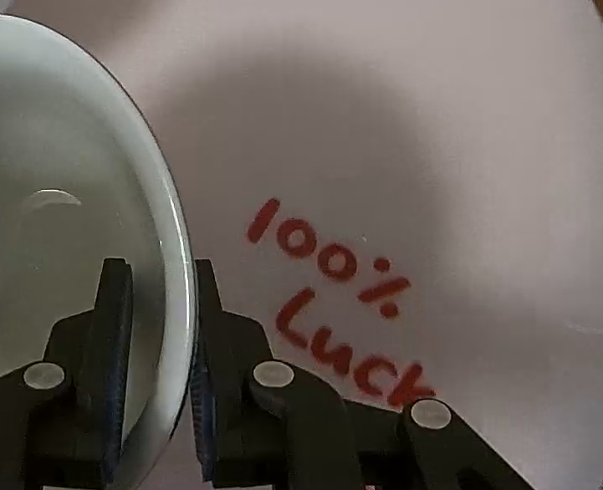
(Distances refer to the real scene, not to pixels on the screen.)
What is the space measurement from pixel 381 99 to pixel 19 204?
0.108 meters

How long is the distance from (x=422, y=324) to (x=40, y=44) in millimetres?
123

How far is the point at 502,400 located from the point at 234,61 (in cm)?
13.0

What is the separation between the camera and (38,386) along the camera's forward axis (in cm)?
7.1

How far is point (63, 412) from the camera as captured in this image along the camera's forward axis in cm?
7.1

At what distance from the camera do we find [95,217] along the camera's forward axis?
12.4 centimetres

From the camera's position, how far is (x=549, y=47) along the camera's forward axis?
134mm

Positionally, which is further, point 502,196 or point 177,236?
point 502,196

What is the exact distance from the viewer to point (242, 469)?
7.2 centimetres

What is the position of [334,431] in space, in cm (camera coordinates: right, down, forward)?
(0.6, 2.7, 7.3)

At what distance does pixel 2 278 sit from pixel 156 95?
75 millimetres

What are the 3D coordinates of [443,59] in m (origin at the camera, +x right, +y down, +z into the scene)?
(0.043, -0.050, 0.140)

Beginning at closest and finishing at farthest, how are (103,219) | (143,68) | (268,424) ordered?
(268,424) < (103,219) < (143,68)

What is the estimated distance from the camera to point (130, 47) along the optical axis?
153 millimetres

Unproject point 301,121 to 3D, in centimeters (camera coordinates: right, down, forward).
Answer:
(0.0, -3.5, 14.7)

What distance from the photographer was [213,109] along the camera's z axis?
15.1 cm

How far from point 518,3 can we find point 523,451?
13.0 cm

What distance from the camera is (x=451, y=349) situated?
145 millimetres

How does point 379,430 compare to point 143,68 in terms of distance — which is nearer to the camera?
point 379,430

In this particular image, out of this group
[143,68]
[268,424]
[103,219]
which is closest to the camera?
[268,424]

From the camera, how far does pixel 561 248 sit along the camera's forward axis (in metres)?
0.138

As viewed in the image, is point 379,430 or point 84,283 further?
point 84,283

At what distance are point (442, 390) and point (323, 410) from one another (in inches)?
3.19
